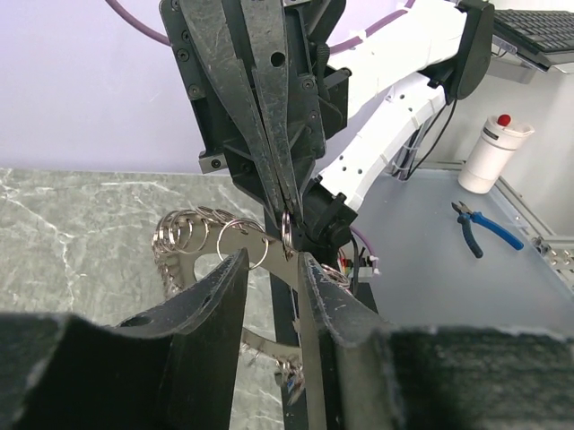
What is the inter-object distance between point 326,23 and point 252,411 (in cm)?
41.1

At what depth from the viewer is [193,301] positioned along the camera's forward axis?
90mm

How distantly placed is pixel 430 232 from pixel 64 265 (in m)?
0.64

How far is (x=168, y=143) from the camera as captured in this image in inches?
28.70

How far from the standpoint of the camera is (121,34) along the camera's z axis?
0.58 meters

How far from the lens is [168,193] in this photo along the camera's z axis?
677 millimetres

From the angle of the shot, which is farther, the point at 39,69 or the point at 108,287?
the point at 39,69

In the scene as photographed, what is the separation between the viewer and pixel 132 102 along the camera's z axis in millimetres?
660

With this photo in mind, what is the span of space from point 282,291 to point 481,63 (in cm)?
40.5

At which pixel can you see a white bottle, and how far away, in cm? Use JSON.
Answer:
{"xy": [495, 150], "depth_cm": 73.5}

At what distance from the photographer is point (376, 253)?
0.62 meters

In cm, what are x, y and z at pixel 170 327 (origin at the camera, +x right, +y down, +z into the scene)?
(-2.4, 2.3, 7.2)

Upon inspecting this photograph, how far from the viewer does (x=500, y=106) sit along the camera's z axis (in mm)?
849

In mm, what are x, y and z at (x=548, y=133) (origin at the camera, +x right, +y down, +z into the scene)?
(697, -221, 922)

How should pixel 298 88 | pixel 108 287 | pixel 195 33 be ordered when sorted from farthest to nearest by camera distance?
pixel 108 287 > pixel 298 88 > pixel 195 33

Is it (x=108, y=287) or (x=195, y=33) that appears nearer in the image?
(x=195, y=33)

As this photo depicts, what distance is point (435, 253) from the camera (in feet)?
2.10

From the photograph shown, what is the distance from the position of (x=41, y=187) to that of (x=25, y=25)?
0.27m
